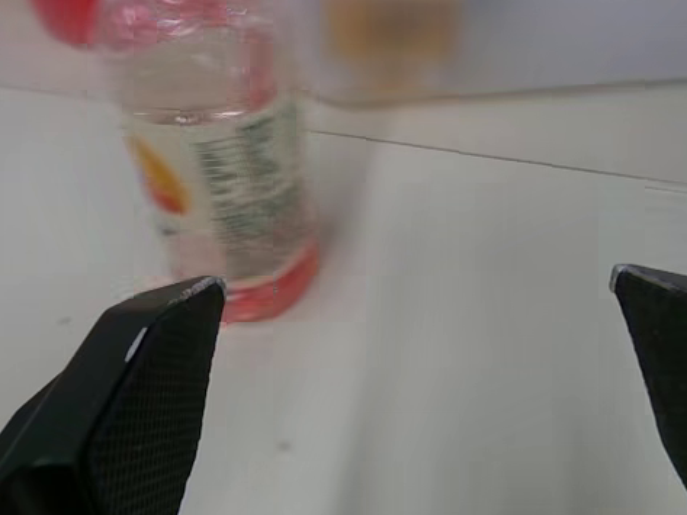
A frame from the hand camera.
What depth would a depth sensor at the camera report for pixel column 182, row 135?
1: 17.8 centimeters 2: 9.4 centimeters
1: 17.8 centimeters
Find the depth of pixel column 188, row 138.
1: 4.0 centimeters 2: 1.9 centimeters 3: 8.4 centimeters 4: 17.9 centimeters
4: 17.9 centimeters
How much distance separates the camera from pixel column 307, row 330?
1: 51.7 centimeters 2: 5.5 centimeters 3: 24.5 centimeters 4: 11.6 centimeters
3: 24.5 centimeters
